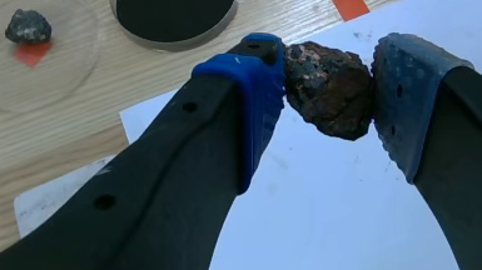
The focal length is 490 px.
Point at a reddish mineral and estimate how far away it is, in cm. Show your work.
Location: (332, 95)
Edges: (320, 131), (334, 48)
Apparent size = √((334 - 320)² + (131 - 48)²) = 84 px
Real size ≈ 2.6 cm
Distance = focal length × real size / apparent size = 490 × 2.6 / 84 = 15.2 cm
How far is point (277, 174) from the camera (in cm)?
28.7
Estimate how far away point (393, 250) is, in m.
0.269
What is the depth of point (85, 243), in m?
0.069
